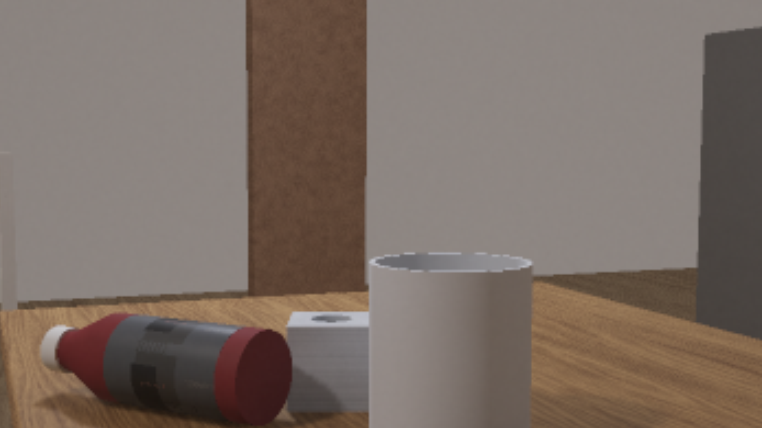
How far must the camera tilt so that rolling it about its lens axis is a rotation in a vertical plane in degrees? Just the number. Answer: 4
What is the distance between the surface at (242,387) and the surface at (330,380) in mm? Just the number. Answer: 70
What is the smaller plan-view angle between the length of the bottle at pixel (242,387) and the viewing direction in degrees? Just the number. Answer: 60
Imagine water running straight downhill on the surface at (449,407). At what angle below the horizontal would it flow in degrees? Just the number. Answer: 90
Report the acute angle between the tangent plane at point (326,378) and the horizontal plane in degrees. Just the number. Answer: 90
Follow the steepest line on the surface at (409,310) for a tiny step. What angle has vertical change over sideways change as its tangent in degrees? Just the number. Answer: 90
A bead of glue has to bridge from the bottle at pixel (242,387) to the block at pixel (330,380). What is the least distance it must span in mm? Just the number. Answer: 5
